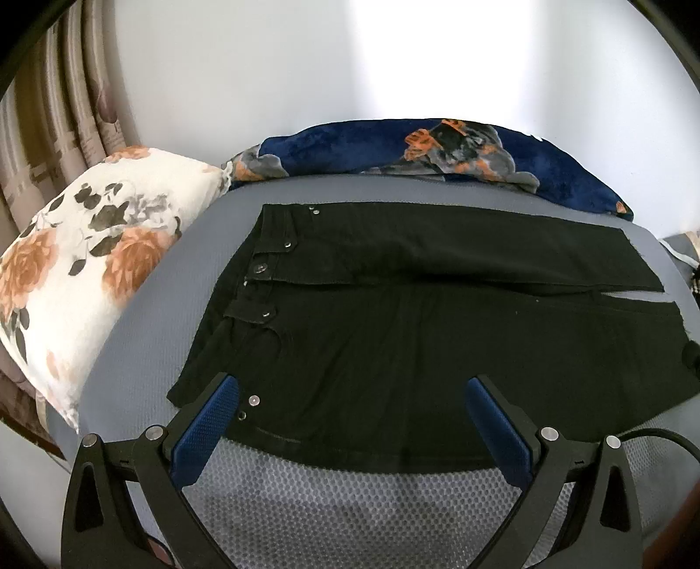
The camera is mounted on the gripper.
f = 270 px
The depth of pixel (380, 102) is 18.7 in.
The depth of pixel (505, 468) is 2.7 in.
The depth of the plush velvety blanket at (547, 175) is 15.8 in.
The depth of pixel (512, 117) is 16.5 in.
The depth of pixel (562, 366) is 8.3 in.
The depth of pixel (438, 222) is 14.3 in.
